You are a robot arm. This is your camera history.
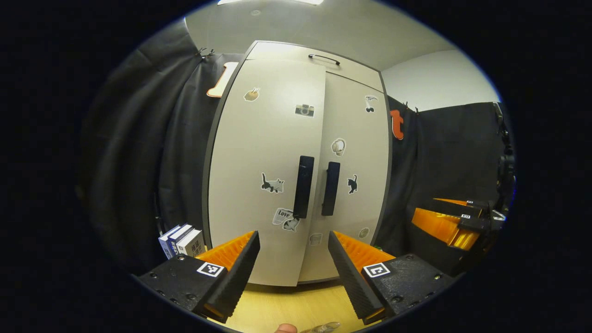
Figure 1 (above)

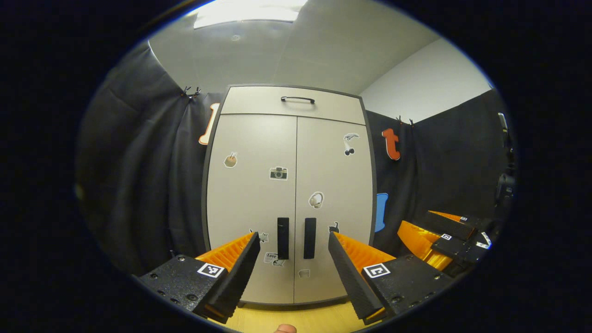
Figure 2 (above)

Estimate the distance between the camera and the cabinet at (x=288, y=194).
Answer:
354 millimeters
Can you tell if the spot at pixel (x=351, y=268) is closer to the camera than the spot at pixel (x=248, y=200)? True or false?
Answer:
True
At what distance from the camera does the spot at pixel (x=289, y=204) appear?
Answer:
349 millimeters
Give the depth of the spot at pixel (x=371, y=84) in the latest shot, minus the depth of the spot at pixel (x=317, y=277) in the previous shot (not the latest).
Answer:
1057 millimeters
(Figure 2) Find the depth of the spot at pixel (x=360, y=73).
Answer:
1247 millimeters
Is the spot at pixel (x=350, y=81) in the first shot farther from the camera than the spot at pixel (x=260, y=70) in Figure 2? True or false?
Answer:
False
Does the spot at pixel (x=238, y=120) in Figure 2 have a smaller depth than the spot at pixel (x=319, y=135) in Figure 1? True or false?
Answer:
False
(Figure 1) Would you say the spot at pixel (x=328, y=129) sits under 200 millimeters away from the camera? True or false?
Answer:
False
